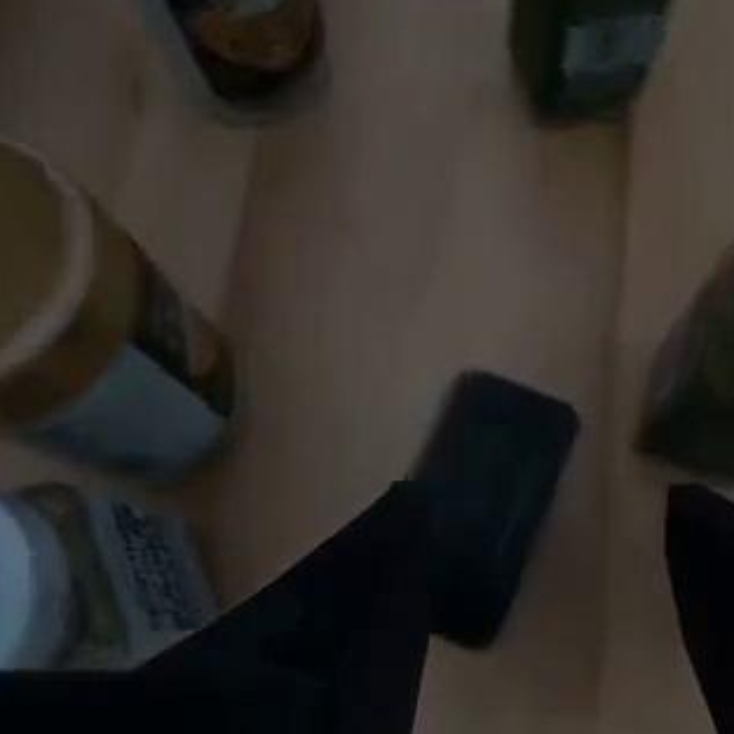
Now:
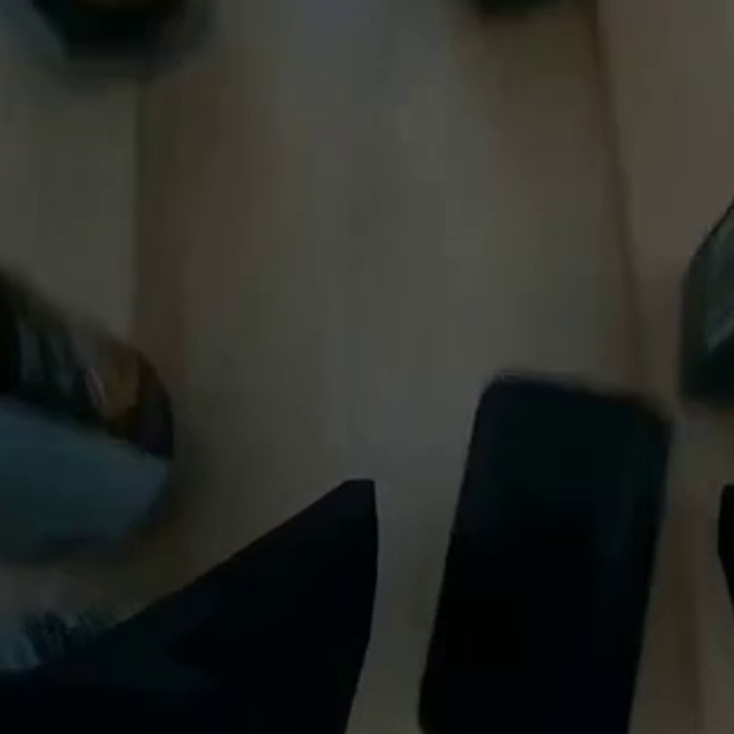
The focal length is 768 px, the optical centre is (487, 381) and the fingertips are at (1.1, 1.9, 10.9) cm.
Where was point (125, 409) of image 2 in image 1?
[204, 372]
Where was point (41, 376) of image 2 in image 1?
[159, 338]
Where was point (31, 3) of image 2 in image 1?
[191, 56]
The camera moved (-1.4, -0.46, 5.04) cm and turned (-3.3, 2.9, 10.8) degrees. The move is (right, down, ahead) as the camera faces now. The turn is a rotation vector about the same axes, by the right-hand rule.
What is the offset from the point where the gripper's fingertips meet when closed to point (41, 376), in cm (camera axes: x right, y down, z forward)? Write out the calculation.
Match in image 1: (159, 338)
Lens distortion: small
Without the rotation = (159, 338) rotated by (3.3, -2.9, -10.8) degrees = (105, 360)
Shift in x = 105 − 41 = 64 px
Pixels from centre = 105 − 487 = -382 px
Depth = (focal length × move right − pixels from centre × move ahead) ÷ shift = (768 × (-1.4) − (-382) × 5.04) ÷ 64 = (-1075.2 − (-1925.28)) ÷ 64 = 850.08 ÷ 64 = 13.3 cm
Right of the camera = (x − centre x) × depth ÷ focal length = (41 − 487) × 13.3 ÷ 768 = -7.7 cm
Down from the camera = (y − centre y) × depth ÷ focal length = (376 − 381) × 13.3 ÷ 768 = -0.1 cm
Offset = (right, down, depth) − fingertips = (-7.7, -0.1, 13.3) − (1.1, 1.9, 10.9) = (-8.8, -2.0, 2.4) cm
Would the fingertips close on that exact spot? no
